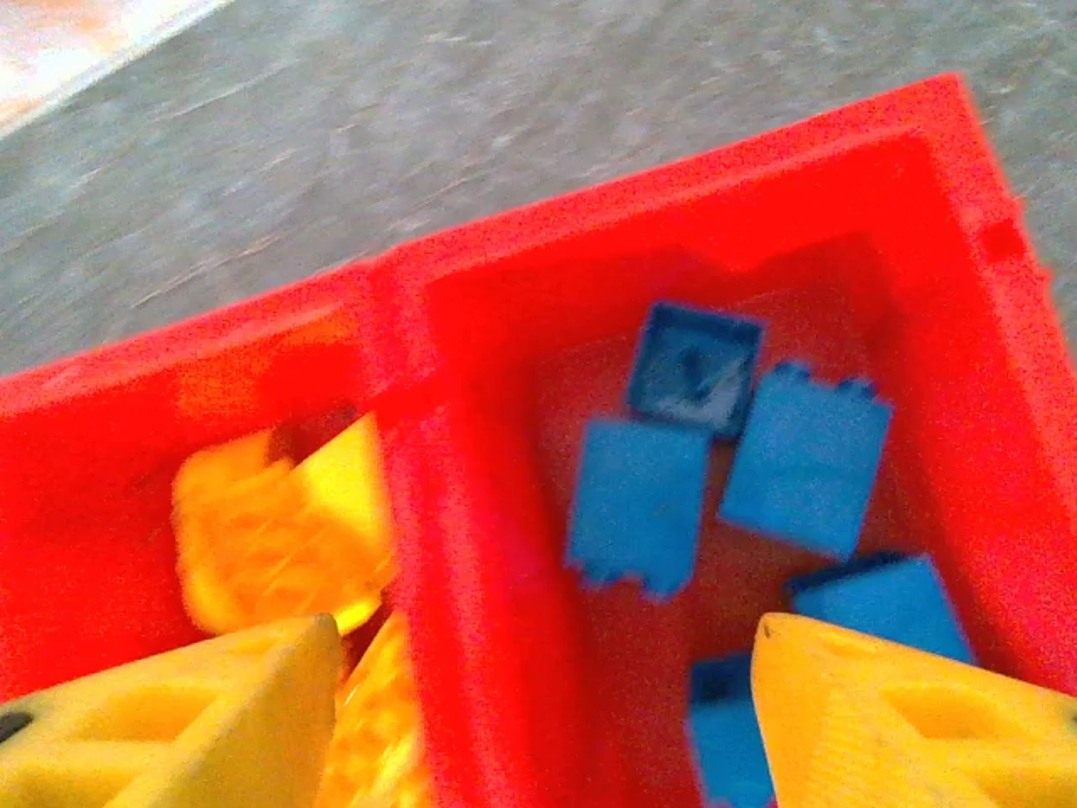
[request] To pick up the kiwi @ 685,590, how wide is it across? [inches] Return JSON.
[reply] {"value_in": null}
[request] Locate any blue bricks with one point. Return JSON.
[reply] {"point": [640, 497]}
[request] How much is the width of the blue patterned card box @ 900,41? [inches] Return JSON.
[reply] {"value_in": null}
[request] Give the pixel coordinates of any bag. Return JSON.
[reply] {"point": null}
